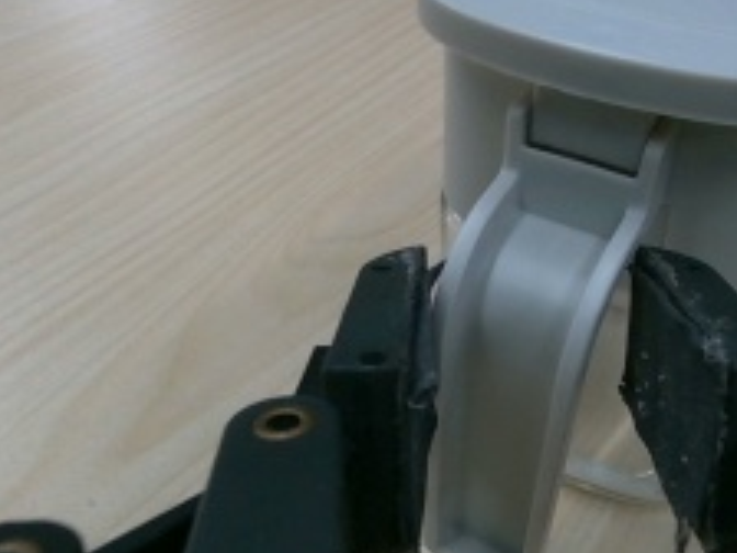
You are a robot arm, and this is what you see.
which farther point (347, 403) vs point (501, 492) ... Point (501, 492).
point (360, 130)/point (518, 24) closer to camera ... Point (518, 24).
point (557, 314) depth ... 90 millimetres.
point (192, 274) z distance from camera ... 230 millimetres.
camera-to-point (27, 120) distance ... 304 millimetres.
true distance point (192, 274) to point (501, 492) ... 151 millimetres.
